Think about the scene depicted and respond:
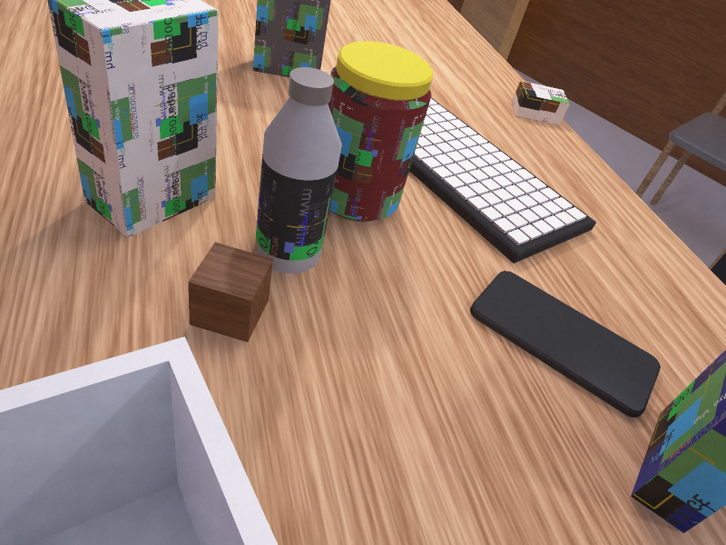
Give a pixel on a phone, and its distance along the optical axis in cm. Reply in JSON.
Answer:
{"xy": [569, 342], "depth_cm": 45.6}

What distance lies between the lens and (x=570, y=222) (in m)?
0.572

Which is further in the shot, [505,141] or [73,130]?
[505,141]

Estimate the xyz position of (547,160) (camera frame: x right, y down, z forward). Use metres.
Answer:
(0.233, -0.142, 0.696)

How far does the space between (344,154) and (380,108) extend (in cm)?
5.6

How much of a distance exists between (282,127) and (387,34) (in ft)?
1.970

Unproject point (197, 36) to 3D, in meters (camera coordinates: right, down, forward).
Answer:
(-0.119, -0.170, 0.397)

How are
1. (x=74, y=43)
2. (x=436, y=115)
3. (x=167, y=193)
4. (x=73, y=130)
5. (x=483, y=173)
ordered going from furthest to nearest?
(x=436, y=115) → (x=483, y=173) → (x=167, y=193) → (x=73, y=130) → (x=74, y=43)

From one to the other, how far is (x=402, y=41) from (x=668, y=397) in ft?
2.222

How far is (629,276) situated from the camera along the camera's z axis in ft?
1.812

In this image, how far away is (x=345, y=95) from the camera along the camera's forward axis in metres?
0.450

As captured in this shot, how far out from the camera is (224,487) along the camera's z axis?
20.4 centimetres

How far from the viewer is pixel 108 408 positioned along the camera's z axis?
239 mm

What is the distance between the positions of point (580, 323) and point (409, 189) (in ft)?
0.728

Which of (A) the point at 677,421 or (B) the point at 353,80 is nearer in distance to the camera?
(A) the point at 677,421

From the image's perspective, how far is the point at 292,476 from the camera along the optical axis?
337mm

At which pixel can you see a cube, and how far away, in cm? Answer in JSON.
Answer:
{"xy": [230, 292], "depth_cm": 37.4}

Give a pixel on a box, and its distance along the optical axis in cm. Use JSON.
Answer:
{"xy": [141, 104], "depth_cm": 39.2}

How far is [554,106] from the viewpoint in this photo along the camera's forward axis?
75.8 centimetres

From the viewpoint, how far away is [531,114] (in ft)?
2.519
